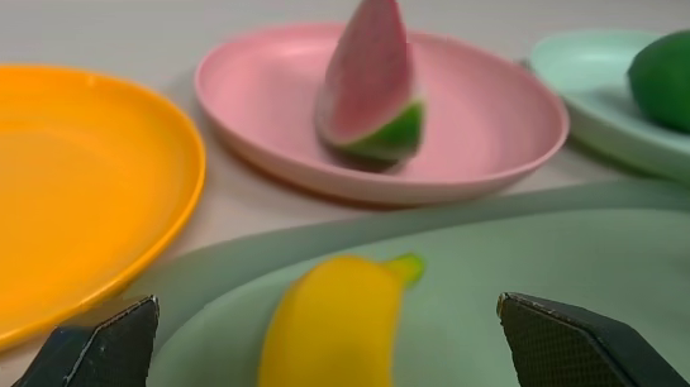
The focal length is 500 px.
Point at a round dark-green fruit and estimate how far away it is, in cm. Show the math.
Pixel: (660, 68)
Opposite edges: (658, 39), (658, 123)
Span in the image = 123 - 39 = 84 px
Real span ≈ 4.7 cm
Distance from the camera = focal length · real span / span in the image = 500 · 4.7 / 84 = 28.0 cm
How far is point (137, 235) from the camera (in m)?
0.198
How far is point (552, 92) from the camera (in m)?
0.275
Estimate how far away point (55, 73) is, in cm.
26.5
